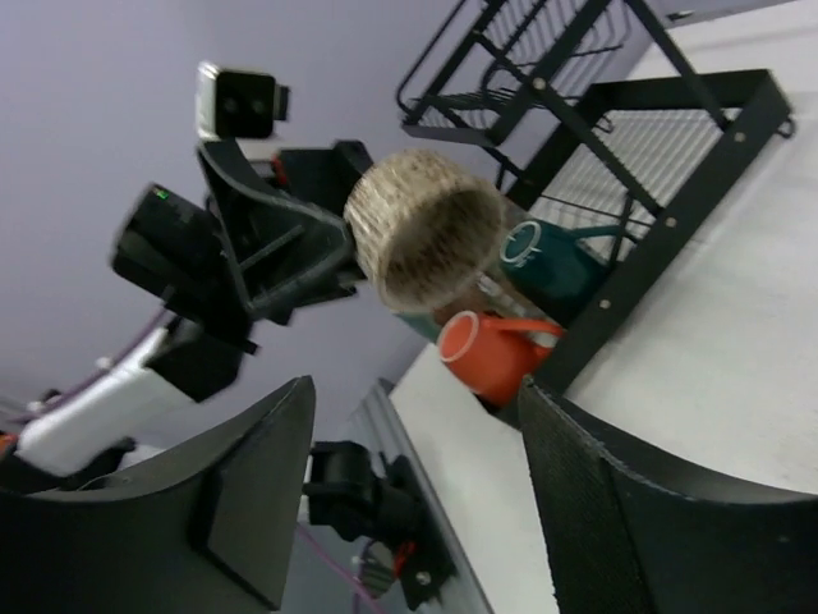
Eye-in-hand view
Query: If you subtract the horizontal image position of the speckled beige cup at pixel (x=418, y=210) from that of the dark teal mug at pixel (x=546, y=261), measured from the left edge, is the result positive?
Result: Yes
Query: If you index the photo as a matrix with rows counted from the top, does the speckled beige cup at pixel (x=418, y=210) sit in a later row than the orange cup at pixel (x=483, y=348)?
Result: No
Query: For an observer opposite the camera and looking at it, does the dark teal mug appear to the right of the speckled beige cup at pixel (x=418, y=210)?
Result: No
